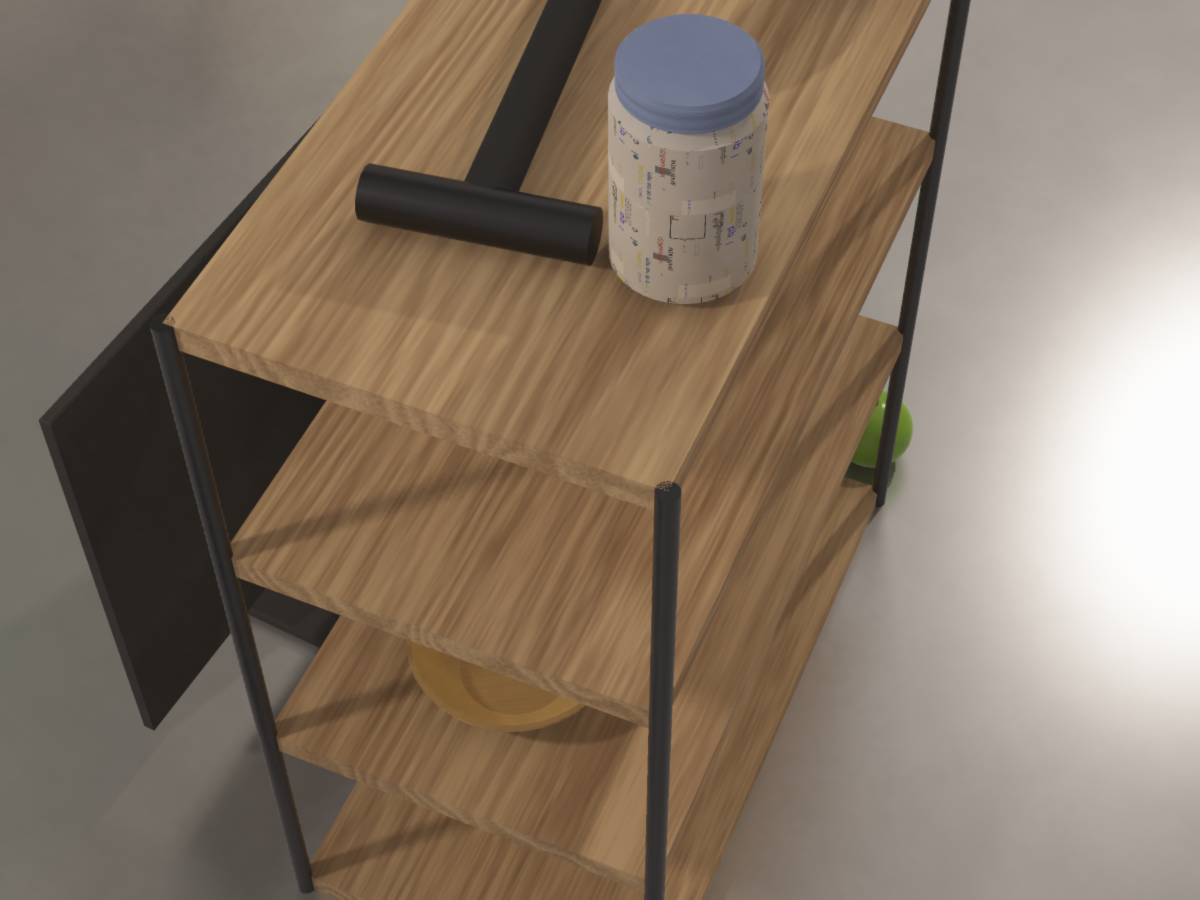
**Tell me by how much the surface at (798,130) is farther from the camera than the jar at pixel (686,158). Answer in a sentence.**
The depth of the surface at (798,130) minus the depth of the jar at pixel (686,158) comes out to 0.15 m.

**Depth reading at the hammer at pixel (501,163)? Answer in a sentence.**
The distance from the camera to the hammer at pixel (501,163) is 0.92 m.

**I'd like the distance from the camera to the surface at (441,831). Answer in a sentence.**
The surface at (441,831) sits 1.32 m from the camera.

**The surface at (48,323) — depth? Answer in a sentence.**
The surface at (48,323) lies at roughly 1.63 m from the camera.

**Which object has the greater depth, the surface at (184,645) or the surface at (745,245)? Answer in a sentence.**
Checking the surface at (184,645) against the surface at (745,245), the farther from the camera turns out to be the surface at (184,645).

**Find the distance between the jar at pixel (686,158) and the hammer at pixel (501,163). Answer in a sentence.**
The distance separating the jar at pixel (686,158) and the hammer at pixel (501,163) is roughly 0.13 m.

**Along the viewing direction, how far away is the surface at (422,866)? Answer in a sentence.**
The surface at (422,866) sits 1.31 m from the camera.

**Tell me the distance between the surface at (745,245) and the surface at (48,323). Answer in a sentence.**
A straight line from the surface at (745,245) to the surface at (48,323) would be 0.91 m long.

